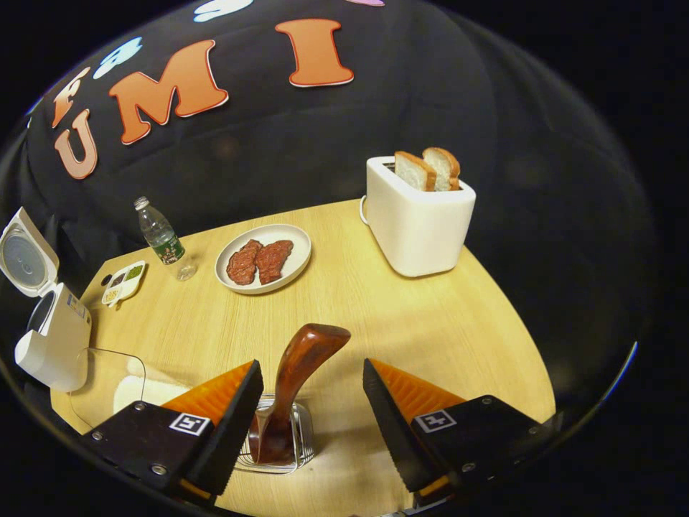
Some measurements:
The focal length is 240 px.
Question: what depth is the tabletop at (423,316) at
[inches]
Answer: 12.8

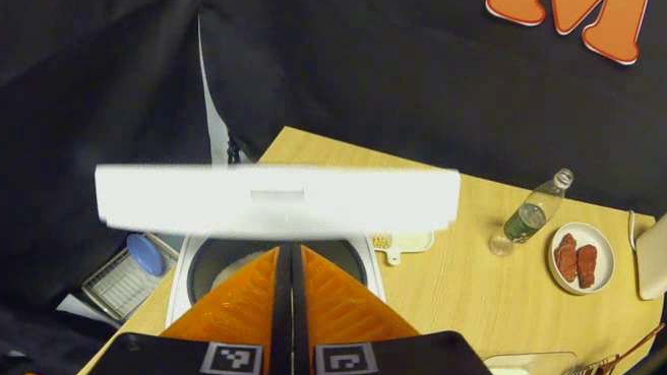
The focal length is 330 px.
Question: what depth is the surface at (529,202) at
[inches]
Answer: 18.5

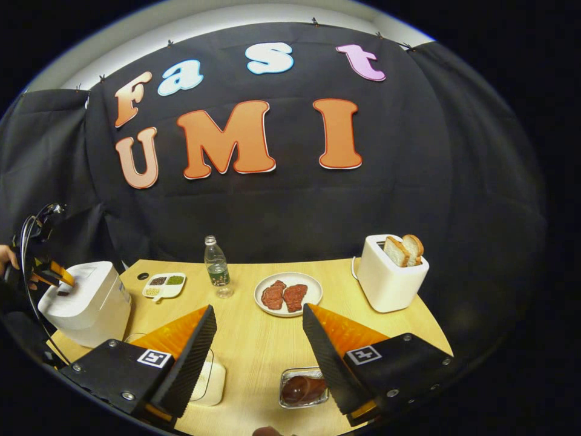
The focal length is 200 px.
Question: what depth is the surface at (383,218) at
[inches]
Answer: 27.8

